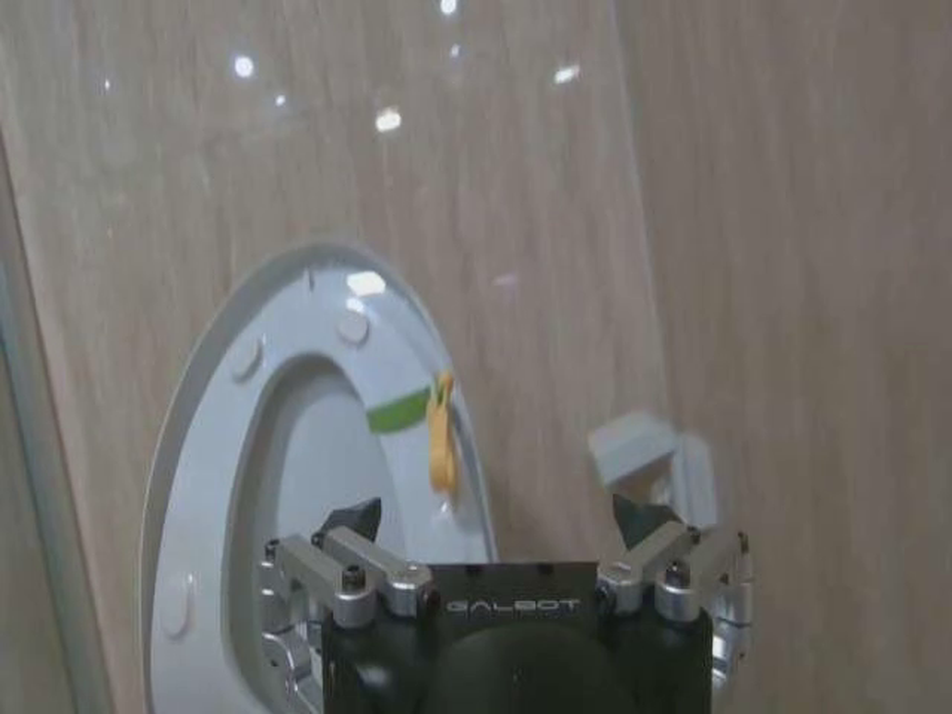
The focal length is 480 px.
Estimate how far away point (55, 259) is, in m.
0.855
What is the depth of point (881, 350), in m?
0.390
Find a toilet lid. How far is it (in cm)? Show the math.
Pixel: (292, 424)
Edge pixels: (150, 478), (481, 478)
Size in pixels = 481 - 150 = 331 px
Real size ≈ 36.8 cm
Distance = focal length · real size / size in pixels = 480 · 36.8 / 331 = 53.4 cm
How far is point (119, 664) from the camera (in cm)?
85.1
